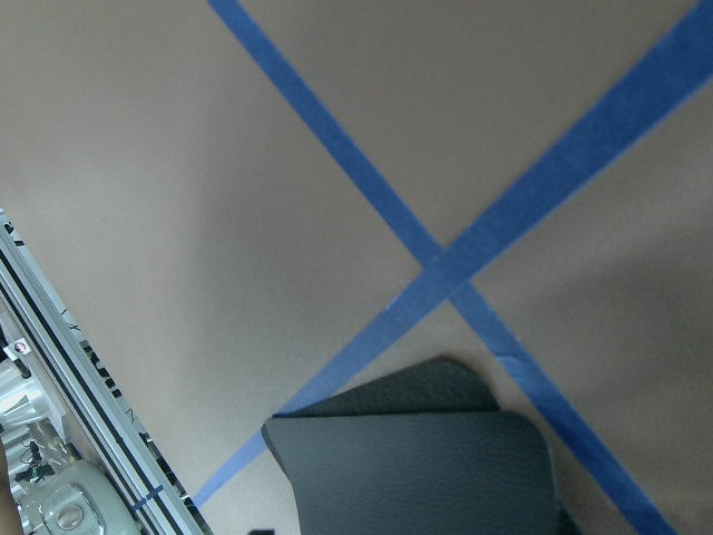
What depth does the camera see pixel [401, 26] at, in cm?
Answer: 12.0 cm
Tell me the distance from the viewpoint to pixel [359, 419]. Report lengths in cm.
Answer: 19.5 cm
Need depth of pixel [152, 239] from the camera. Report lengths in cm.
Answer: 27.7 cm
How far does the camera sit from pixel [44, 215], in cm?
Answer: 41.2 cm
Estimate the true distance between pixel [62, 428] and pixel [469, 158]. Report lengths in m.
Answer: 1.153 m
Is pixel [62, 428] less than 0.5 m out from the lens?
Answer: No
